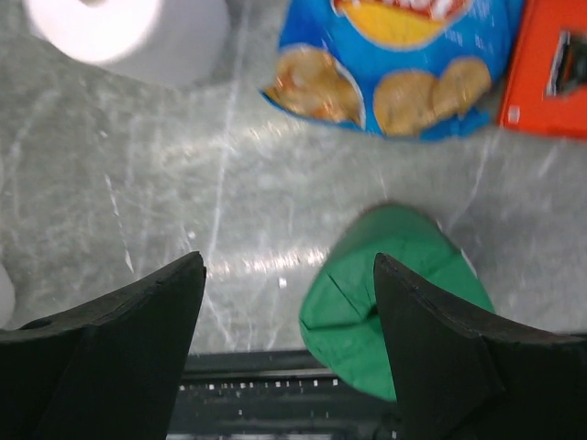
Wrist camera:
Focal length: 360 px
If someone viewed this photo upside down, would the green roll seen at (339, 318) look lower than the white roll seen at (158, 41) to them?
no
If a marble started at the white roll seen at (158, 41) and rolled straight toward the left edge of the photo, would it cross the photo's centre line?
no
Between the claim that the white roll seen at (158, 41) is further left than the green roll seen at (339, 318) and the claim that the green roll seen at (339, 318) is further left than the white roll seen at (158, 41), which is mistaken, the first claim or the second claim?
the second claim
